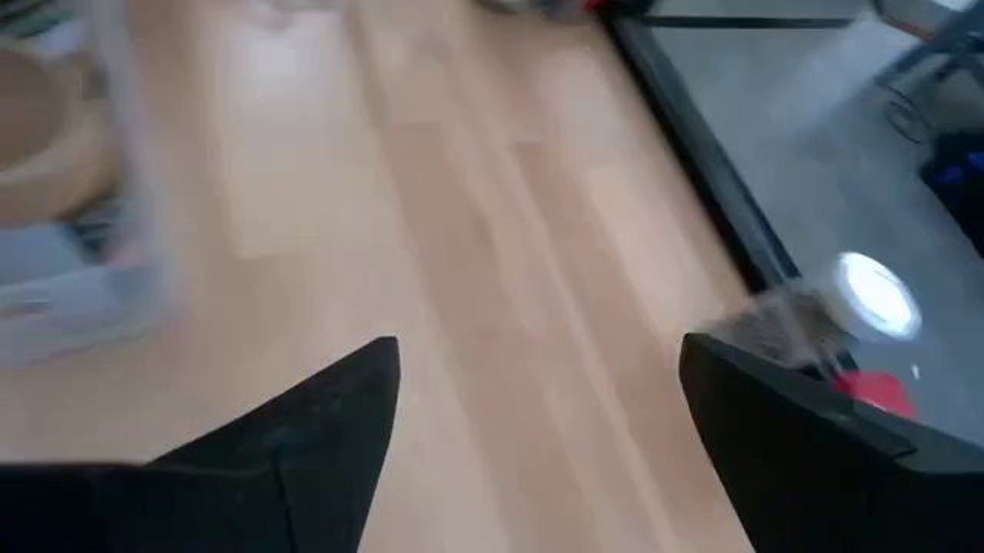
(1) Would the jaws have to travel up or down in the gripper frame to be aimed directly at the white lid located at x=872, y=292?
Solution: down
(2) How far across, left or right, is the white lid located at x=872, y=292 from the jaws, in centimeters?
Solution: 18.6 centimeters right
